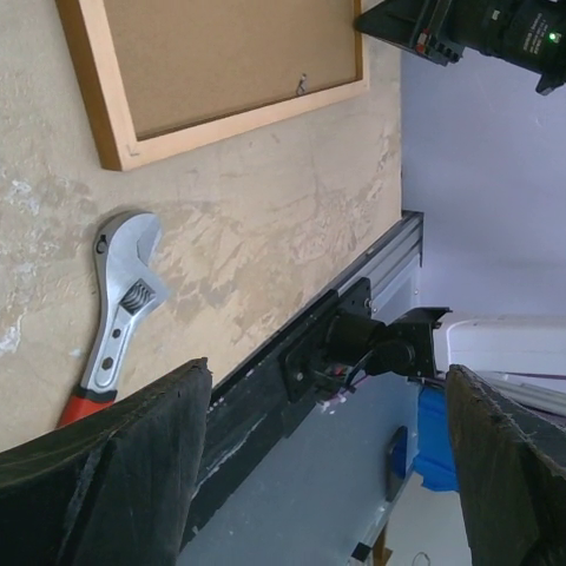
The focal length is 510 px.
### How far apart sideways are the gripper tips and the adjustable metal wrench, and in what direction? Report lengths in inches.
left by 5.6

### Are my finger tips less than 8 inches off from the plain cork-brown backing board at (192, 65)? Reply YES or NO.
NO

### How far ahead along the tool axis is the adjustable metal wrench from the TCP? Report lengths in inches. Just the number.
5.8

